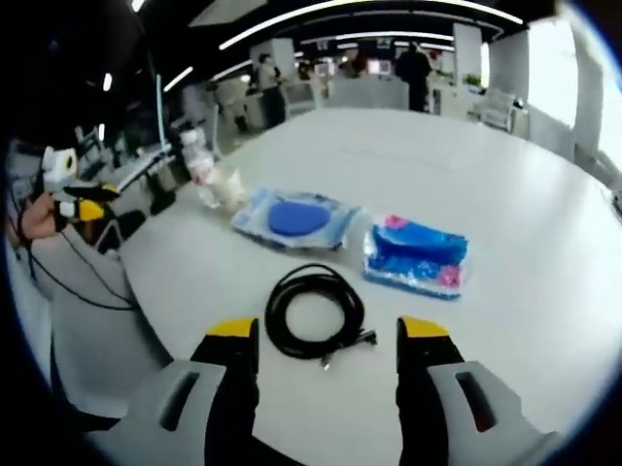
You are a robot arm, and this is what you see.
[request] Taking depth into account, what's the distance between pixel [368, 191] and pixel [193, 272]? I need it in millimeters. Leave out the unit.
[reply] 339
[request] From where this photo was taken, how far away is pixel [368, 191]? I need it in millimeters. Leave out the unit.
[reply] 369
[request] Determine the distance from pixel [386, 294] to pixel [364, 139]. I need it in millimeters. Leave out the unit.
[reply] 498
